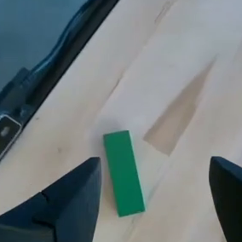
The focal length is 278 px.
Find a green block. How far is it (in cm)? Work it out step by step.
Position in the image: (124, 174)
Edge pixels: (115, 132), (132, 214)
Apparent size = sqrt((132 - 115)^2 + (214 - 132)^2) = 84 px
Real size ≈ 7.5 cm
Depth = focal length * real size / apparent size = 278 * 7.5 / 84 = 24.8 cm
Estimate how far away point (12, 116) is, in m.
0.232
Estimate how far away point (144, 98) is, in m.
0.282
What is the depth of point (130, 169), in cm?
25.3
